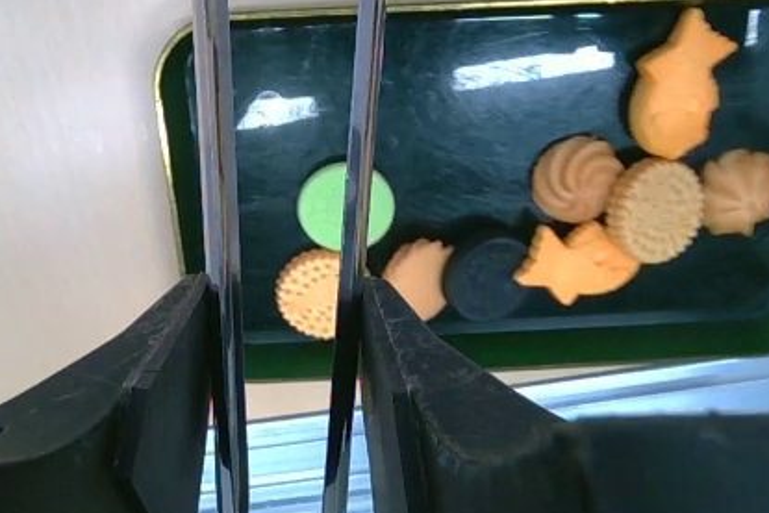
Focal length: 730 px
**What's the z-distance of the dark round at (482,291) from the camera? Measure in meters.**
around 0.341 meters

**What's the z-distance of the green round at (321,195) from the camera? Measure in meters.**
around 0.331 meters

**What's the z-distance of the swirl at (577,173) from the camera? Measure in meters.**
around 0.324 meters

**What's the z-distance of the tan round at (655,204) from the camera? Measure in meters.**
around 0.324 meters

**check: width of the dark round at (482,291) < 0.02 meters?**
no

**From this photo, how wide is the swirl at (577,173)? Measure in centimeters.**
around 3.4 centimeters

